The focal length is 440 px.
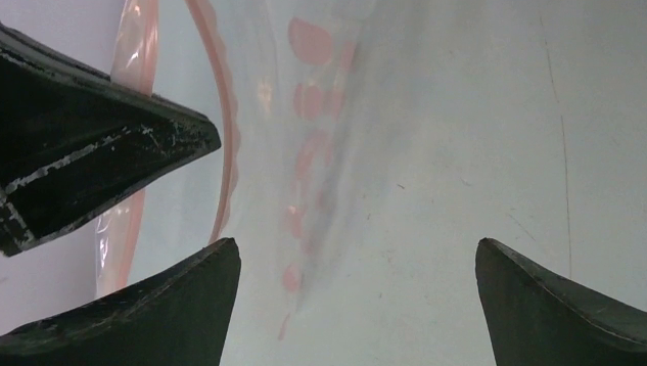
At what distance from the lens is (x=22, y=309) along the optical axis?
667 millimetres

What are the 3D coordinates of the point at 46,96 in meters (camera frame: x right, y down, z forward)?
(-0.089, -0.028, 0.150)

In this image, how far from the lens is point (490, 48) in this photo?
0.993 ft

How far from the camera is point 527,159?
0.887 feet

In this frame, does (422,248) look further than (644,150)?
Yes

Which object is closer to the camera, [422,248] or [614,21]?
[614,21]

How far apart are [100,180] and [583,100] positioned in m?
0.258

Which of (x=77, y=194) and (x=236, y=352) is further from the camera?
(x=236, y=352)

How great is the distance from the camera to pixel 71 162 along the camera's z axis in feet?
0.534

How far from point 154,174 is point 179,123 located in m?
0.023

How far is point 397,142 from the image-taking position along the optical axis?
34.6 cm

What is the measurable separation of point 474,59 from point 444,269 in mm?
151

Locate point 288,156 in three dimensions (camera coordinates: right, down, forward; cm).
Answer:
(-3.3, -2.5, 43.3)

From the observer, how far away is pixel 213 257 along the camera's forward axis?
0.417 ft

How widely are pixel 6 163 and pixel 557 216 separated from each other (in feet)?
0.869

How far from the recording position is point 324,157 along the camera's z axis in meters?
0.399

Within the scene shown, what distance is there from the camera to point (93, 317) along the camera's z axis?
86mm

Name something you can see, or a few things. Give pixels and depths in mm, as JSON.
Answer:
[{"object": "bag", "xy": [316, 126], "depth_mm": 414}]
